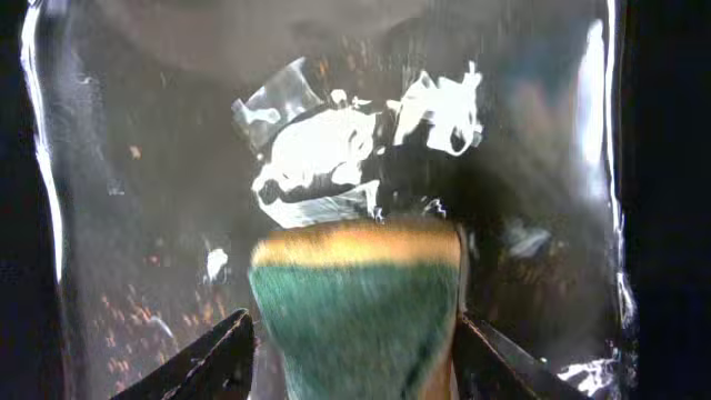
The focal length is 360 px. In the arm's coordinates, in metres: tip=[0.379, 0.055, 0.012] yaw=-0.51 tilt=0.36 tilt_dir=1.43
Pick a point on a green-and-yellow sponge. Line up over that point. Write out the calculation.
Green-and-yellow sponge: at (356, 289)
Spot straight below the gripper: (351, 330)
Error right in the image ~ 0.002 m
Error up in the image ~ 0.016 m
Image right, in the arm's axes = (cos(yaw), sin(yaw)) = (cos(-0.51), sin(-0.51)) = (0.873, -0.488)
Image up, in the arm's axes = (-sin(yaw), cos(yaw)) = (0.488, 0.873)
Move = error right * image right + error up * image up = 0.002 * (0.873, -0.488) + 0.016 * (0.488, 0.873) = (0.010, 0.013) m
Target = tip + move = (0.379, 0.055) + (0.010, 0.013) = (0.389, 0.068) m
Length of the move = sqrt(0.010**2 + 0.013**2) = 0.016 m
Lined up already (within 0.02 m)? 0.016 < 0.02, so yes
